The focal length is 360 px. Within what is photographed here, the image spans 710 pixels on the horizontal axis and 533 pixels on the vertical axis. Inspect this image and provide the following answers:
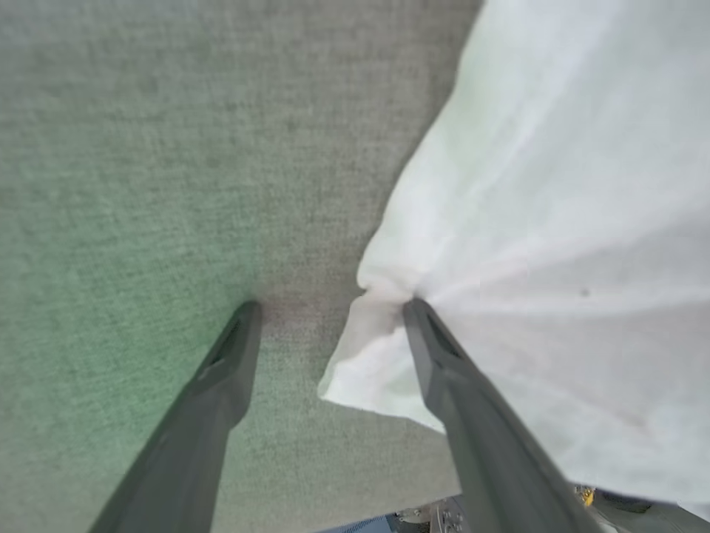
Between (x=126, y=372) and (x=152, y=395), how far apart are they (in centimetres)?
1.1

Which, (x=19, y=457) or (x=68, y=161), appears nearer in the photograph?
(x=68, y=161)

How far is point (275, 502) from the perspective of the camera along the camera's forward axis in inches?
5.32

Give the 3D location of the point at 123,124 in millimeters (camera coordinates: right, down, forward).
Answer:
(-45, -28, 67)

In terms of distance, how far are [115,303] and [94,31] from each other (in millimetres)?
57

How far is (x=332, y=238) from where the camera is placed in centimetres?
9.2

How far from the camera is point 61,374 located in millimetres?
89

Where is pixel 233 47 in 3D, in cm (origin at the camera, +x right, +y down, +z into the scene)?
(-2.3, -4.2, 6.7)

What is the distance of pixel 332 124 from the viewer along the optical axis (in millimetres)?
80

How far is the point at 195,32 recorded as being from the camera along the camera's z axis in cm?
6.4

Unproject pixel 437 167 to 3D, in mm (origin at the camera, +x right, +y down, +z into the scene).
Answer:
(18, -22, 81)

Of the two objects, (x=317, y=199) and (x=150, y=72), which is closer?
(x=150, y=72)

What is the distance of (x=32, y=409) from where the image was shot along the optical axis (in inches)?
3.58

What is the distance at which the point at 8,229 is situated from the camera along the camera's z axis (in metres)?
0.069

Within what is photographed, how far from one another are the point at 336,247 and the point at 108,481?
0.106 m

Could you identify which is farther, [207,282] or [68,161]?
[207,282]

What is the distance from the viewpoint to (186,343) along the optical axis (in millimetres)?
95

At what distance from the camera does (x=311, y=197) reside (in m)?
0.087

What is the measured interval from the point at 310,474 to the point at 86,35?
0.140 m

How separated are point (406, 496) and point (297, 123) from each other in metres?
0.157

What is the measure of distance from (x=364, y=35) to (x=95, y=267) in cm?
7.7
